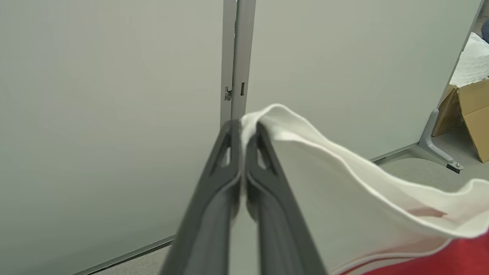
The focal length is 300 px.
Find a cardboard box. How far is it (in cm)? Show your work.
Position in the image: (473, 108)
Opposite edges: (459, 88), (484, 161)
Size in pixels = sqrt((484 - 459)^2 + (161 - 88)^2) = 77 px
True size: about 28.7 cm
Depth = focal length * true size / size in pixels = 300 * 28.7 / 77 = 111.8 cm
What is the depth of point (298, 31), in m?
0.586
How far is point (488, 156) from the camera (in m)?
1.077
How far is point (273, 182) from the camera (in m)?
0.079
